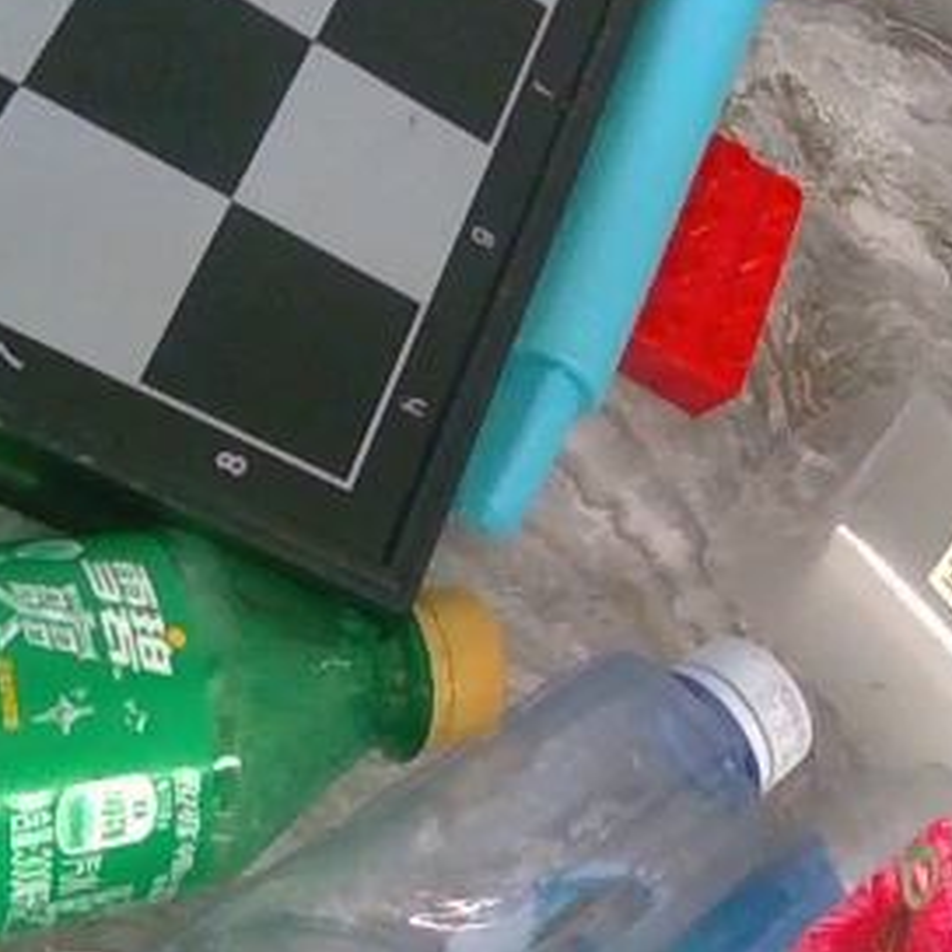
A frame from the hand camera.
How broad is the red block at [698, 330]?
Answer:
1.1 inches.
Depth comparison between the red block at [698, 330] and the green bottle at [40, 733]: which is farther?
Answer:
The red block.
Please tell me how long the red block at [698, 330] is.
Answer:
2.6 inches.
